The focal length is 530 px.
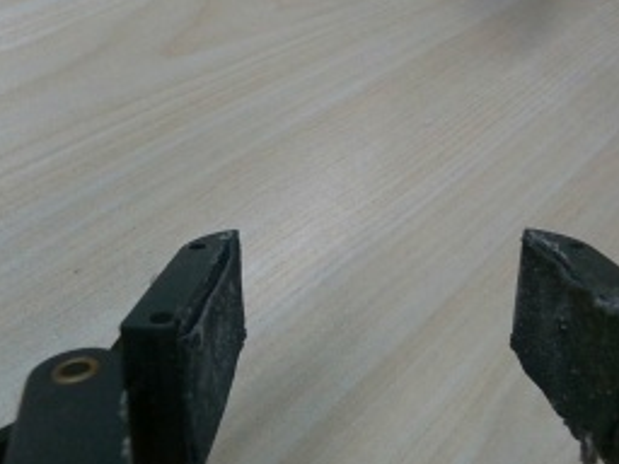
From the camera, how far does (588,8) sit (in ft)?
0.91

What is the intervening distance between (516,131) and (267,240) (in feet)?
0.39

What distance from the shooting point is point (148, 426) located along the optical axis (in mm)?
71

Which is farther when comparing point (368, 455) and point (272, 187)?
point (272, 187)

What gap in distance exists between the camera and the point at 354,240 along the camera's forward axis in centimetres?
17.6

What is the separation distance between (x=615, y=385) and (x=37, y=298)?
0.460 feet

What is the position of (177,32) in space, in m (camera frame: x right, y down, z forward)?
(-0.051, -0.078, 0.208)

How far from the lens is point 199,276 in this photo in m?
0.08

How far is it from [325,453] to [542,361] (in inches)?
2.84

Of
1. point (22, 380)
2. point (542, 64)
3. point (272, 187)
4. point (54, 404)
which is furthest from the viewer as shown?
point (542, 64)

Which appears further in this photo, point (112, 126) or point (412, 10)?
point (412, 10)

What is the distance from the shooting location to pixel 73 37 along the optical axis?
0.645ft

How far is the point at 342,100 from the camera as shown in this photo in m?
0.21

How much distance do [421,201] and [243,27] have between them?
0.10 metres

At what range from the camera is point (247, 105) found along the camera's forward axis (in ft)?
0.64

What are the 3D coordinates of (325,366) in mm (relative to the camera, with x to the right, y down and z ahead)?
(5, 39, 153)

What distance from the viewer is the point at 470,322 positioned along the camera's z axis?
16.8cm

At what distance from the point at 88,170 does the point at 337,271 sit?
0.09 metres

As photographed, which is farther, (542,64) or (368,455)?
(542,64)

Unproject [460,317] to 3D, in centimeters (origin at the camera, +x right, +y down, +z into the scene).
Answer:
(4.9, 2.8, 16.9)

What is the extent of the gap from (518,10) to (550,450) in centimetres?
21.3

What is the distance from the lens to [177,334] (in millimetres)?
69

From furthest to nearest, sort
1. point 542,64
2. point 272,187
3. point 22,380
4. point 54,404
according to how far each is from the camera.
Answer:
point 542,64
point 272,187
point 22,380
point 54,404
